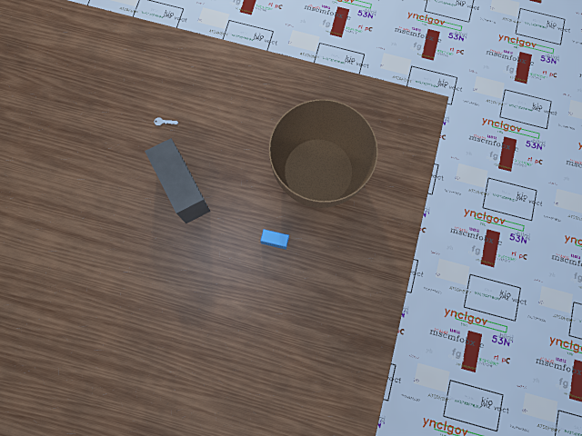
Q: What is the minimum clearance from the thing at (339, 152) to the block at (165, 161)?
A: about 14 centimeters
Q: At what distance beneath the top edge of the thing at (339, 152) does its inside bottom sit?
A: about 13 centimeters
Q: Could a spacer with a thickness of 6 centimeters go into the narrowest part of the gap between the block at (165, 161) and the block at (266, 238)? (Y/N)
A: Y
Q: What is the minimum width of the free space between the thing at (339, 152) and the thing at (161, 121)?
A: about 23 centimeters
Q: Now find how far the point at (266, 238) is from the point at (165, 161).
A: about 24 centimeters
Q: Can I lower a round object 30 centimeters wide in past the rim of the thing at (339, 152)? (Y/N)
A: N
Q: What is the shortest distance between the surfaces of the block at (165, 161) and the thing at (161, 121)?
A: about 7 centimeters
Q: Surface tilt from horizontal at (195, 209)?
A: about 89 degrees
